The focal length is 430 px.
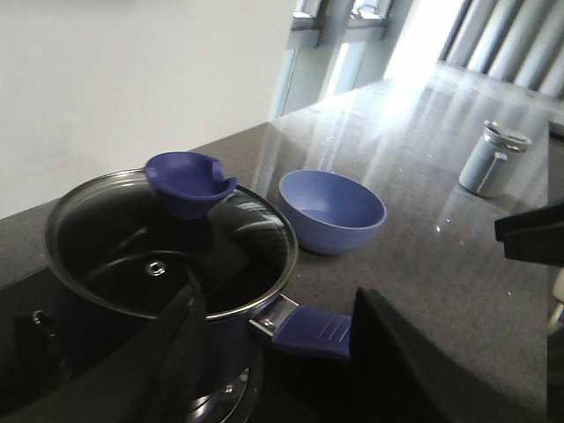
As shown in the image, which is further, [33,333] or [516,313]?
[516,313]

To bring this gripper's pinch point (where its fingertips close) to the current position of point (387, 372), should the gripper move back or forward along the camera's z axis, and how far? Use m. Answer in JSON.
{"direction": "back", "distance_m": 0.029}

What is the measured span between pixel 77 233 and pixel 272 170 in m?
0.48

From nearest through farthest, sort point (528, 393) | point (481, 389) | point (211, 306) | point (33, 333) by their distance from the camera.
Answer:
point (481, 389)
point (211, 306)
point (33, 333)
point (528, 393)

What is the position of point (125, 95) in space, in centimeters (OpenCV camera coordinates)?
(-20.2, -12.6, 56.2)

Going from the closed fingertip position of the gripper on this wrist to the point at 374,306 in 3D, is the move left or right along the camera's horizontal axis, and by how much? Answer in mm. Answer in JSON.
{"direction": "right", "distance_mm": 22}

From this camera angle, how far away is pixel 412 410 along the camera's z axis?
0.240ft

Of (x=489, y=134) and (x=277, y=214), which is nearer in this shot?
(x=277, y=214)

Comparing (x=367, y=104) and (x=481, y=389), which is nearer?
(x=481, y=389)

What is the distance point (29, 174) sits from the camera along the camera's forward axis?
1.614ft

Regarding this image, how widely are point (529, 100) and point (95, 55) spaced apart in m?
2.02

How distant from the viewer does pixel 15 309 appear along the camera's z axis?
0.39m

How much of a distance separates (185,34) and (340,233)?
1.150 feet

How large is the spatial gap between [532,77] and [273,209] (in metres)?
2.40

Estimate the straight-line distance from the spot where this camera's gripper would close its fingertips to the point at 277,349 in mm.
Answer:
159

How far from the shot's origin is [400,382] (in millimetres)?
80

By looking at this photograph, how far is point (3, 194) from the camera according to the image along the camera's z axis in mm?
477

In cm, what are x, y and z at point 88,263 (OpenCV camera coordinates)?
(-11.6, 4.2, 26.2)

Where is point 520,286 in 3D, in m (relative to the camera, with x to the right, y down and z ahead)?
(0.341, 0.133, 0.629)

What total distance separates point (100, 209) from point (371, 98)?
1133 mm

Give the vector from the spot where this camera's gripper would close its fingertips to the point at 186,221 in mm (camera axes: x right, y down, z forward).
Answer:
(-66, -14, 183)

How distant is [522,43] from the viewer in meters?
2.25

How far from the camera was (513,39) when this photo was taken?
226.0 centimetres

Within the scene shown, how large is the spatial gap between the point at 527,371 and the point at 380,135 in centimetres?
65.5

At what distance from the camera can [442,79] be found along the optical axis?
1.89 meters

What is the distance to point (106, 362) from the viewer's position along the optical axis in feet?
0.25

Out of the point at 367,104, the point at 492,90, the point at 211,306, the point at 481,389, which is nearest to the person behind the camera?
the point at 481,389
